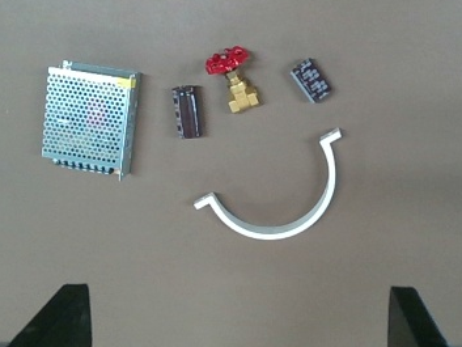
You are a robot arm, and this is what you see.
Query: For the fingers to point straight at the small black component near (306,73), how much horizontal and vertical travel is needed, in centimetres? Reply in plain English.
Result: The alignment correction needed for the small black component near (306,73) in the end effector's frame is 5.1 centimetres right and 8.0 centimetres up.
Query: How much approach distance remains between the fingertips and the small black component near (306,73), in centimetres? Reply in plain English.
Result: The small black component near (306,73) lies ahead of the gripper tips, along the gripper axis, by 44.0 centimetres.
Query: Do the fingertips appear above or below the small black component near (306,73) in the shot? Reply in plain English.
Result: In the shot, the fingertips are below the small black component near (306,73).
